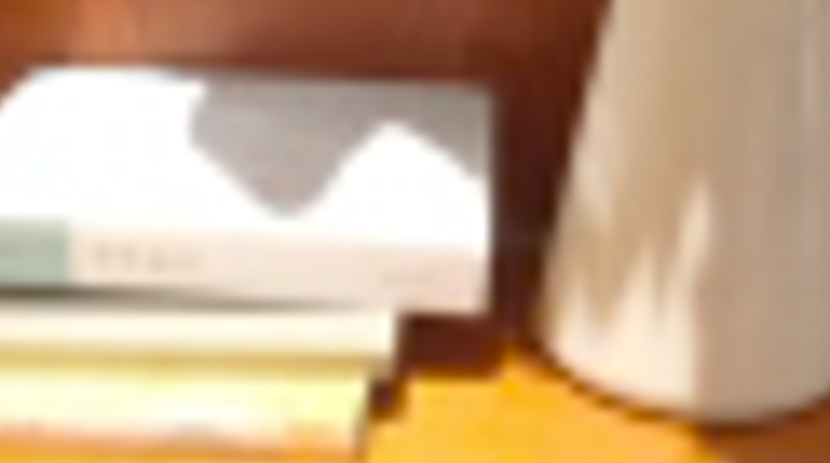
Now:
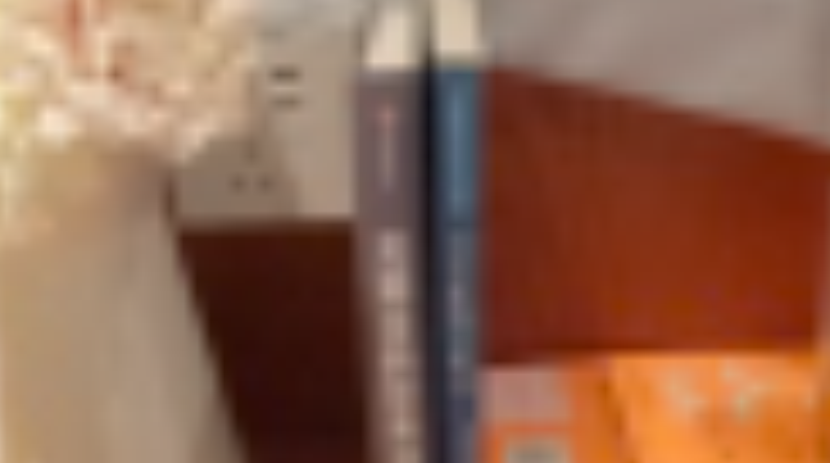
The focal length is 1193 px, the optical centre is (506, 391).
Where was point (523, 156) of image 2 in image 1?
out of view
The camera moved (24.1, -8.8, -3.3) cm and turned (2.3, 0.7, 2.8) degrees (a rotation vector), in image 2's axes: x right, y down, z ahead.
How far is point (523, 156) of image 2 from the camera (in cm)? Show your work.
Same point in image 1: out of view, so can't triangulate
Depth by eye ≈ 55.1 cm
